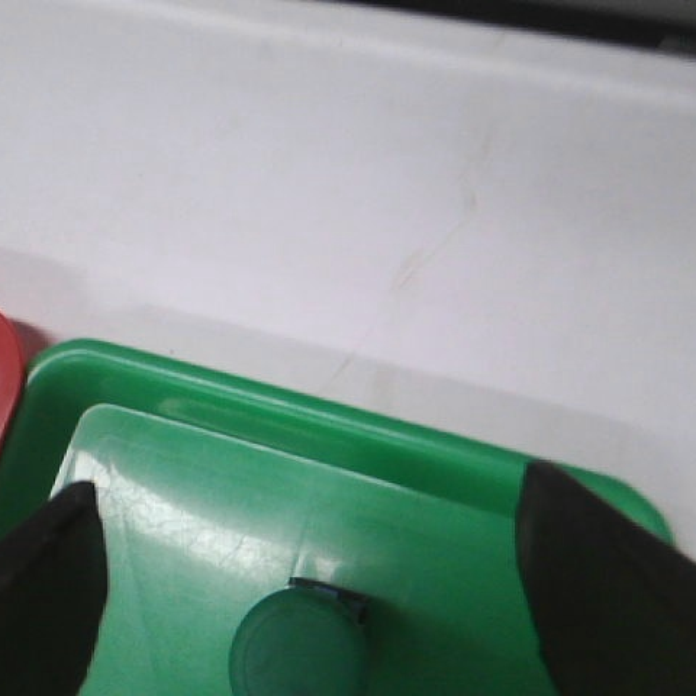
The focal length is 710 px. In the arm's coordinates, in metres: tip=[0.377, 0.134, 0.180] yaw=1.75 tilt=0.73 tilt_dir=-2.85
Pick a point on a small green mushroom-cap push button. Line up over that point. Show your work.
Small green mushroom-cap push button: pixel (299, 641)
Spot straight below the gripper: (364, 569)
Gap right in the image ≈ -0.015 m
Gap up in the image ≈ -0.022 m
Image right, in the arm's axes = (cos(yaw), sin(yaw)) = (cos(1.75), sin(1.75)) = (-0.178, 0.984)
Image up, in the arm's axes = (-sin(yaw), cos(yaw)) = (-0.984, -0.178)
Move = gap right × image right + gap up × image up = -0.015 × (-0.178, 0.984) + (-0.022) × (-0.984, -0.178) = (0.024, -0.011) m
New position = tip + move = (0.377, 0.134) + (0.024, -0.011) = (0.401, 0.123) m
Distance to move = √(0.024² + (-0.011)²) = 0.026 m
Lined up before the move (within 0.02 m)? 0.026 ≥ 0.02, so no
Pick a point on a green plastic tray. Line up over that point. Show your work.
Green plastic tray: pixel (238, 485)
Spot straight below the gripper: (364, 569)
Gap right in the image ≈ -0.048 m
Gap up in the image ≈ 0.032 m
Image right, in the arm's axes = (cos(yaw), sin(yaw)) = (cos(1.75), sin(1.75)) = (-0.178, 0.984)
Image up, in the arm's axes = (-sin(yaw), cos(yaw)) = (-0.984, -0.178)
Move = gap right × image right + gap up × image up = -0.048 × (-0.178, 0.984) + 0.032 × (-0.984, -0.178) = (-0.023, -0.053) m
New position = tip + move = (0.377, 0.134) + (-0.023, -0.053) = (0.354, 0.081) m
Distance to move = √((-0.023)² + (-0.053)²) = 0.058 m
Lined up before the move (within 0.02 m)? 0.058 ≥ 0.02, so no
